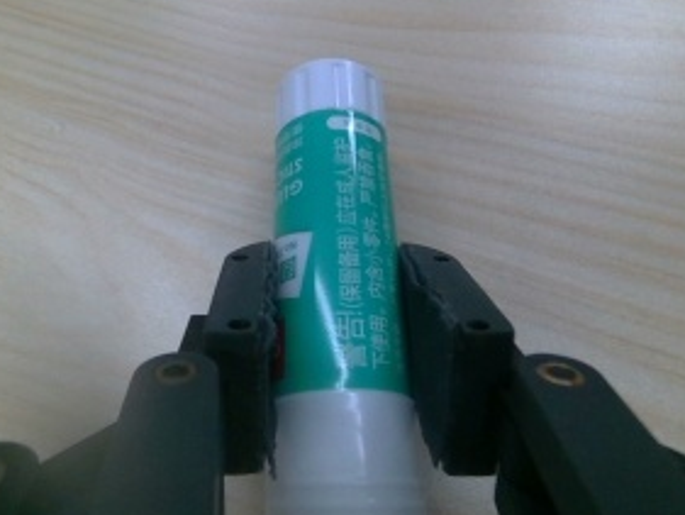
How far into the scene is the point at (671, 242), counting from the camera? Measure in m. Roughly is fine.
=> It's roughly 0.13 m from the lens.
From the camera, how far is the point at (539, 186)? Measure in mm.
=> I'd estimate 138 mm.
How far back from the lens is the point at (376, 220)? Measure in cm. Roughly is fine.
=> The camera is 9 cm from the point at (376, 220).
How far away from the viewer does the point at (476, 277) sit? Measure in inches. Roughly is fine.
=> Approximately 5 in.
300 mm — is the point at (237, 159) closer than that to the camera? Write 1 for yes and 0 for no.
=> 1
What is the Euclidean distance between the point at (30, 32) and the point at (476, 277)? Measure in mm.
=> ~153 mm
